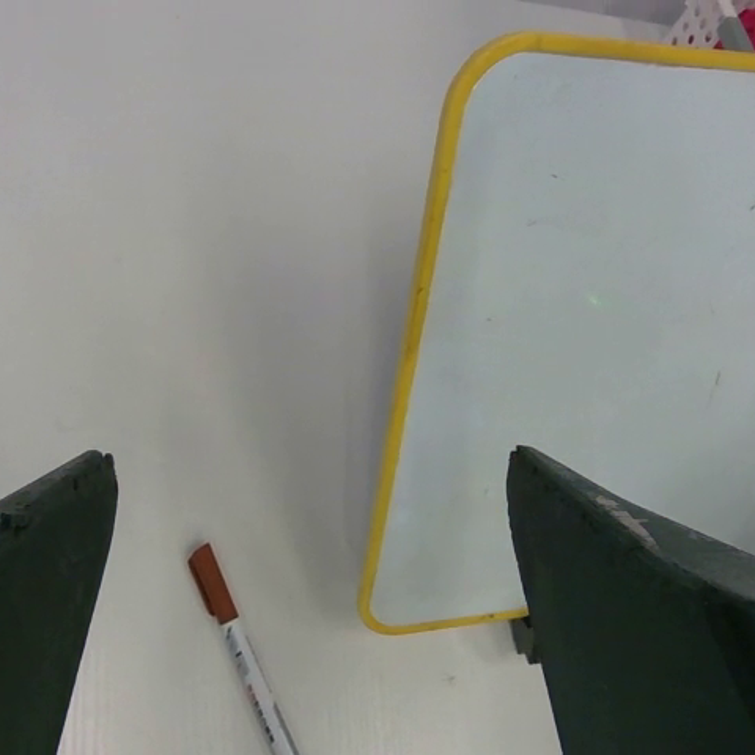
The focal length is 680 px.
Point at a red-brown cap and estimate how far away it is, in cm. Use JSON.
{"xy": [211, 585], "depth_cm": 35.5}
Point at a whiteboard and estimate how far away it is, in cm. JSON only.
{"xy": [692, 326], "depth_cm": 28.7}
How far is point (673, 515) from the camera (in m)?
0.353
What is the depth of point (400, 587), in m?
0.331
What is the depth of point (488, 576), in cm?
34.1
